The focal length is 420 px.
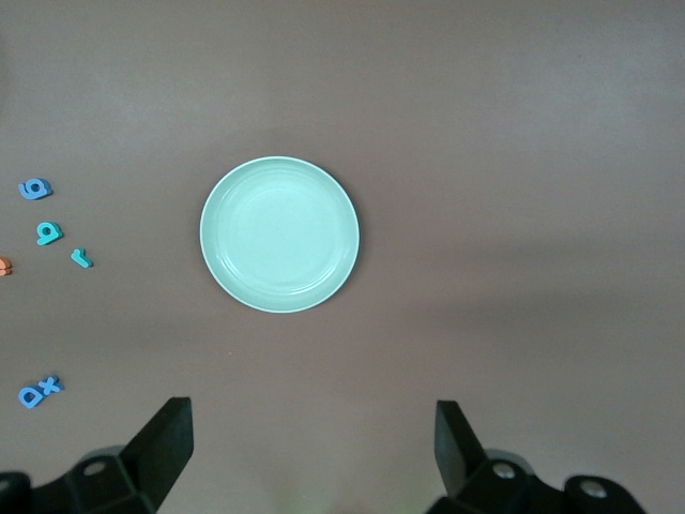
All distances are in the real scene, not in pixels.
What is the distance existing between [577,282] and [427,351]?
0.22m

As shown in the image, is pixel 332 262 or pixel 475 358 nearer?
pixel 332 262

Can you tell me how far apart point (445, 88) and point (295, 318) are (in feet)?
1.15

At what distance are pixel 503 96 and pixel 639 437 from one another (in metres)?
0.53

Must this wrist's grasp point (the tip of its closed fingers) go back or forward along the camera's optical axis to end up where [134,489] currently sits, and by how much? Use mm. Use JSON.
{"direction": "back", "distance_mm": 57}

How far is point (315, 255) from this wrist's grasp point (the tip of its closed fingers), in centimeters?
38.4

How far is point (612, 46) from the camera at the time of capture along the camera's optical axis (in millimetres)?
487

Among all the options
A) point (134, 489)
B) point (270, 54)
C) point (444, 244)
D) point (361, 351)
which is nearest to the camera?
point (134, 489)

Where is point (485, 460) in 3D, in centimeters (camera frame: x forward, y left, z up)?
(11.2, -3.8, -5.5)

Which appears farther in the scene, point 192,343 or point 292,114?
point 192,343

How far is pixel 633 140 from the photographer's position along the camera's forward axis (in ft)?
1.68

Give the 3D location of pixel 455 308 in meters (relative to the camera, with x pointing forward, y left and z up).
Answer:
(0.562, -0.149, -0.068)

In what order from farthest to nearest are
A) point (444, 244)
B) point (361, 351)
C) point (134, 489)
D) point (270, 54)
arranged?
1. point (361, 351)
2. point (444, 244)
3. point (270, 54)
4. point (134, 489)

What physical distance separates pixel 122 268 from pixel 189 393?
7.94 inches

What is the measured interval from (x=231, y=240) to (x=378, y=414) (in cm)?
32.4

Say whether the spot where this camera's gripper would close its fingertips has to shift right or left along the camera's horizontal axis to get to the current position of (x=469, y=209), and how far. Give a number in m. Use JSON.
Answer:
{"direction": "right", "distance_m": 0.170}

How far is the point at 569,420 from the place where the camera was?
59.8cm

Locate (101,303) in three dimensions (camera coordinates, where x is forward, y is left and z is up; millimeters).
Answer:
(566, 336, -62)

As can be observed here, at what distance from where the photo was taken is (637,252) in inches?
21.32

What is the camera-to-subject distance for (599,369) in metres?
0.58

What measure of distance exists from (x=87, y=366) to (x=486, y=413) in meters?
0.58

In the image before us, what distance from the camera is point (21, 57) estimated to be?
1.624 ft

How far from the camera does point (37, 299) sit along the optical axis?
1.855 feet

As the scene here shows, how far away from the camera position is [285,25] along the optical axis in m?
0.48

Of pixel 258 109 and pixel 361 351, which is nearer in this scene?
pixel 258 109

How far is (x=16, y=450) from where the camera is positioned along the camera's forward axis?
622mm

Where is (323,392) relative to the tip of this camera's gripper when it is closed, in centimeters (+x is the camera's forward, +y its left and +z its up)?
(42.9, 2.0, -13.2)
